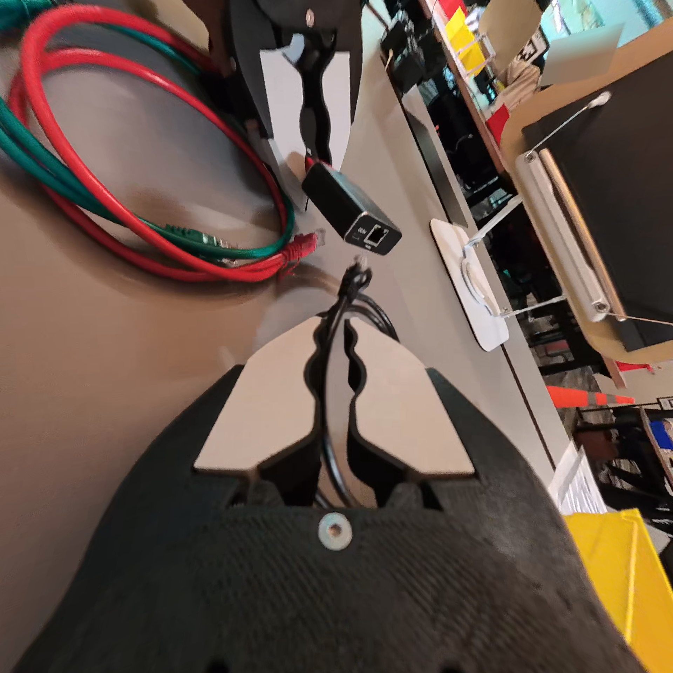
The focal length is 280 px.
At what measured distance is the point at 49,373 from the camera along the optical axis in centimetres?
11.0

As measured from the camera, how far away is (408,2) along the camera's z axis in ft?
5.688

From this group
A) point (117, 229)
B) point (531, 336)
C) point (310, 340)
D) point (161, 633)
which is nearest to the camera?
point (161, 633)

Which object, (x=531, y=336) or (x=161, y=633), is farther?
(x=531, y=336)

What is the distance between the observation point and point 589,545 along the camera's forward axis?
0.761ft

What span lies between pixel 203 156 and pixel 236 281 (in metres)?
0.095

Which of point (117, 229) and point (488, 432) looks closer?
point (488, 432)

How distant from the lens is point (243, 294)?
18.1 centimetres

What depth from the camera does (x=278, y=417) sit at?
77 mm

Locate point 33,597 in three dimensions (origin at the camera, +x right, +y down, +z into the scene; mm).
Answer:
(-98, 84, 91)

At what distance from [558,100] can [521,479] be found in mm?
465

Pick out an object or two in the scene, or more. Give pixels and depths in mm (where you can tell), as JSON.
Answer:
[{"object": "black cord", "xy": [348, 286]}, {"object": "switch", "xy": [349, 207], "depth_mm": 168}]

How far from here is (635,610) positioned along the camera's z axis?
26.4 centimetres

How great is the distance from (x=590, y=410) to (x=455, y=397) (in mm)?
5796

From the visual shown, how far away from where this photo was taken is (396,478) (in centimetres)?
6.7

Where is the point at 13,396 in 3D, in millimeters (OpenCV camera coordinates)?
(-117, 22, 102)

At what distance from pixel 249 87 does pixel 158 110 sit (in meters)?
0.067

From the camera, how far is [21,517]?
0.311 ft
